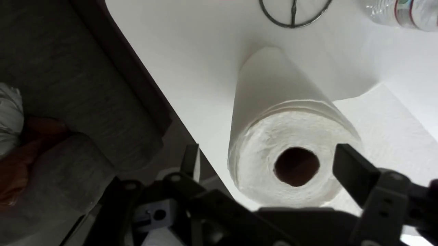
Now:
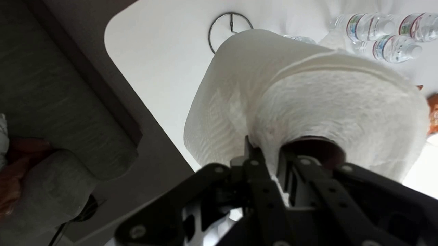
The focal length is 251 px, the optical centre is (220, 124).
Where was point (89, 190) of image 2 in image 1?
[105, 183]
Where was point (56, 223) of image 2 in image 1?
[65, 218]
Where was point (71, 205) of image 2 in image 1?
[82, 199]
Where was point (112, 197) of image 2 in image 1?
hidden
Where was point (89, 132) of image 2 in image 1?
[107, 116]
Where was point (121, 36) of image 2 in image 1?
out of view
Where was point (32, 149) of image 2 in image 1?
[46, 131]
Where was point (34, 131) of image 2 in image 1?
[48, 110]
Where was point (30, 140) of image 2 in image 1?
[45, 121]
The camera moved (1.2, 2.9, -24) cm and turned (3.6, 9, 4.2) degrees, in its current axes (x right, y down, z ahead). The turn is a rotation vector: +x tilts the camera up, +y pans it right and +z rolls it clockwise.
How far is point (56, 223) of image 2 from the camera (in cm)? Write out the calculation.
Match in image 1: (65, 218)
Lens distortion: small
With the camera's turn undone = (65, 218) rotated by (-3.6, -9, -4.2) degrees = (8, 264)
Shift in x = 8 - 56 = -48 px
Pixels from centre = 8 - 220 = -212 px
Depth = (focal length * move right - pixels from centre * move ahead) / shift = (251 * 1.2 - (-212) * (-24)) / (-48) = (301.2 - 5088) / (-48) = -4786.8 / (-48) = 99.7 cm
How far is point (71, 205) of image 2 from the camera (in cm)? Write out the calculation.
Match in image 1: (82, 199)
Lens distortion: small
With the camera's turn undone = (82, 199) rotated by (-3.6, -9, -4.2) degrees = (29, 239)
Shift in x = 29 - 71 = -42 px
Pixels from centre = 29 - 220 = -191 px
Depth = (focal length * move right - pixels from centre * move ahead) / shift = (251 * 1.2 - (-191) * (-24)) / (-42) = (301.2 - 4584) / (-42) = -4282.8 / (-42) = 102.0 cm
